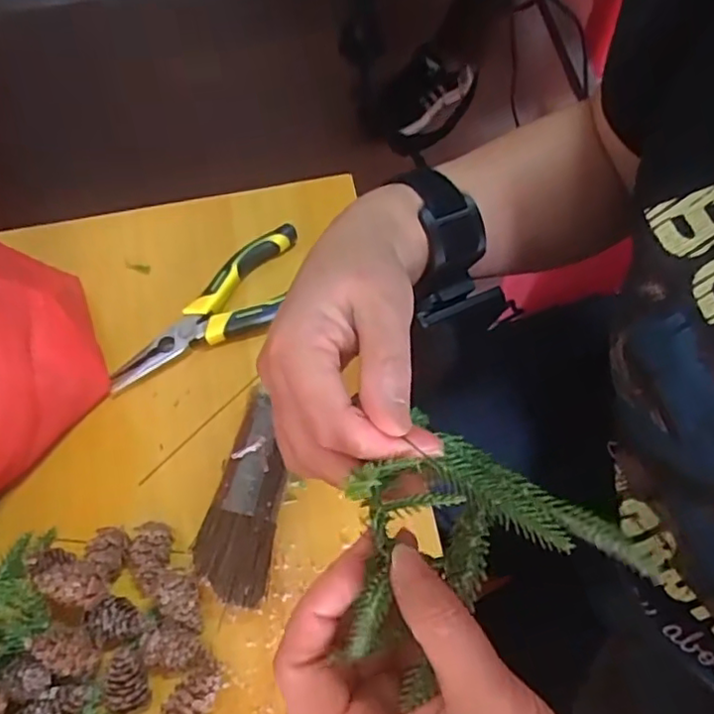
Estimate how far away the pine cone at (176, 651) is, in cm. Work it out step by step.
Edges: (140, 648), (203, 648)
True size: about 3.3 cm
Size in the image = 203 - 140 = 63 px
Focal length: about 630 px
Depth = focal length * true size / size in the image = 630 * 3.3 / 63 = 33.0 cm
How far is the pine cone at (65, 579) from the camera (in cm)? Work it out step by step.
Edges: (33, 558), (108, 592)
True size: about 4.4 cm
Size in the image = sqrt((108 - 33)^2 + (592 - 558)^2) = 82 px
Depth = focal length * true size / size in the image = 630 * 4.4 / 82 = 33.8 cm
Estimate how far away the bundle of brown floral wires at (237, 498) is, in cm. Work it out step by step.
Edges: (264, 391), (223, 602)
True size: about 12.3 cm
Size in the image = sqrt((264 - 223)^2 + (602 - 391)^2) = 215 px
Depth = focal length * true size / size in the image = 630 * 12.3 / 215 = 36.0 cm
